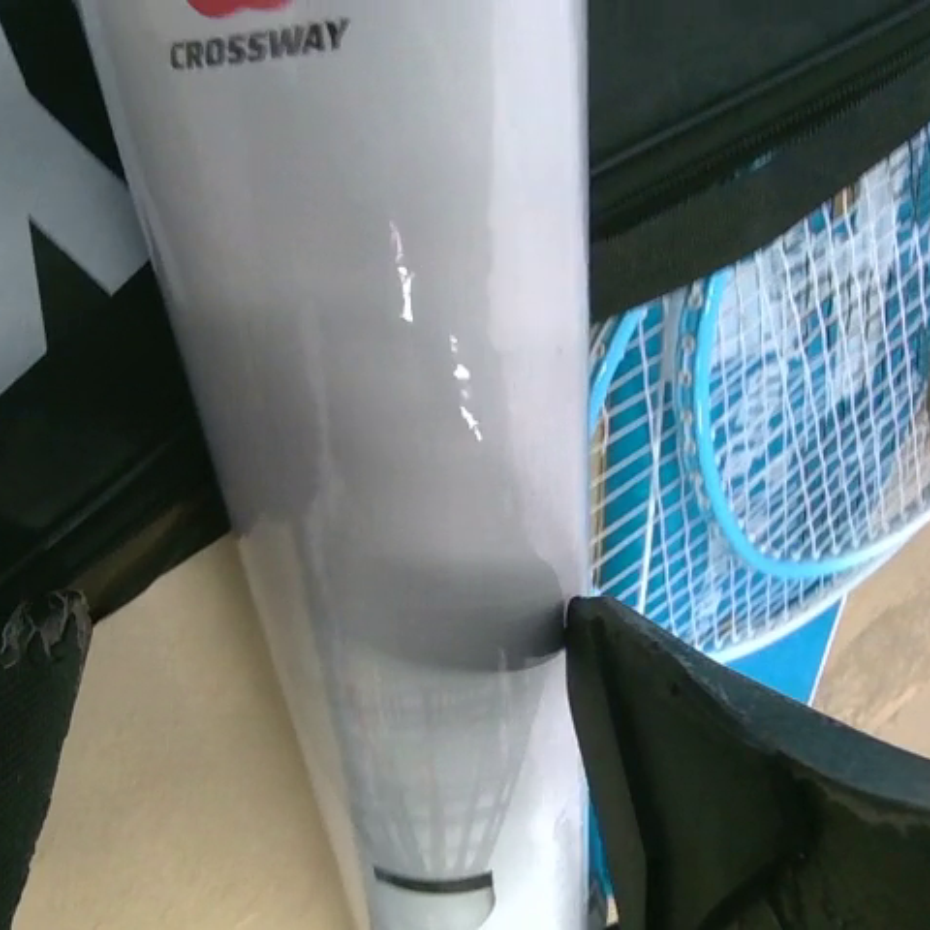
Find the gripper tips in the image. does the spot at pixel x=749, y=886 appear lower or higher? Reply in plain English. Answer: The spot at pixel x=749, y=886 is lower in the image.
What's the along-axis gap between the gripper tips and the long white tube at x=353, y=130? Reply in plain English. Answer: Moving straight along its axis, the tool tip reaches the level of the long white tube at x=353, y=130 after 1.8 centimetres.
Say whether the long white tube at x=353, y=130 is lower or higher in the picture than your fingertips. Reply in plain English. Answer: In the picture, the long white tube at x=353, y=130 appears higher than the fingertips.
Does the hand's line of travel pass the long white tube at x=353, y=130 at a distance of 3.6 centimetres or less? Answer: No
